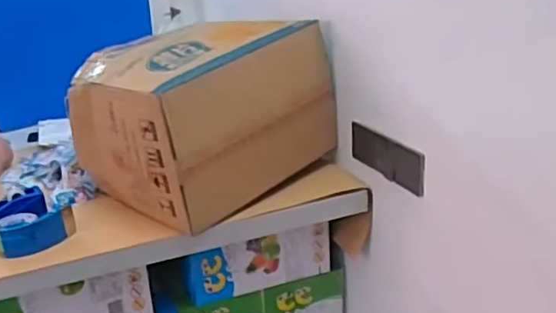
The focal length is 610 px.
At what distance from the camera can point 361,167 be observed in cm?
135.3

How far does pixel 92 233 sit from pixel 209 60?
1.415ft

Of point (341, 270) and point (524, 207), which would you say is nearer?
point (524, 207)

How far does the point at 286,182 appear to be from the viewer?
1398 mm

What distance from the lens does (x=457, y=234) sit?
3.627ft

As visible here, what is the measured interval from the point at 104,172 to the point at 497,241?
2.556 feet

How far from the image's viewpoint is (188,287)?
139.3 centimetres

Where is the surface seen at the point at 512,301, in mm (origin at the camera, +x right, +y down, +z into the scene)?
(373, 233, 1018)

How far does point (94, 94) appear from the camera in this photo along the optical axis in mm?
1224

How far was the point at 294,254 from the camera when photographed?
4.801 ft

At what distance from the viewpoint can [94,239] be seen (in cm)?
122.2

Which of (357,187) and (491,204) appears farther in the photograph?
(357,187)

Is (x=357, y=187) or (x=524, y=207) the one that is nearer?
(x=524, y=207)

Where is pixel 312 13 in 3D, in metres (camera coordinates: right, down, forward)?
(0.074, -0.316, 1.370)

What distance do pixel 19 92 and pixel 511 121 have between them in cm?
144.7

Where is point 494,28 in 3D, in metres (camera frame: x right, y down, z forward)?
(0.335, -0.200, 1.001)

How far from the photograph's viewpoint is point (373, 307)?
4.778 feet

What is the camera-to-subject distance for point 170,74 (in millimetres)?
1136

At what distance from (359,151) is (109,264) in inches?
23.32

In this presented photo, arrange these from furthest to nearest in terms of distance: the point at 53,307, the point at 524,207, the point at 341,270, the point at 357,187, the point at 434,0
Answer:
the point at 341,270 > the point at 357,187 > the point at 53,307 > the point at 434,0 > the point at 524,207

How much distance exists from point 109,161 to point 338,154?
1.746ft

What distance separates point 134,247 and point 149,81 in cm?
36.2

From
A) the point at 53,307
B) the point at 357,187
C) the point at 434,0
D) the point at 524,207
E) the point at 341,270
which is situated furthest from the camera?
the point at 341,270
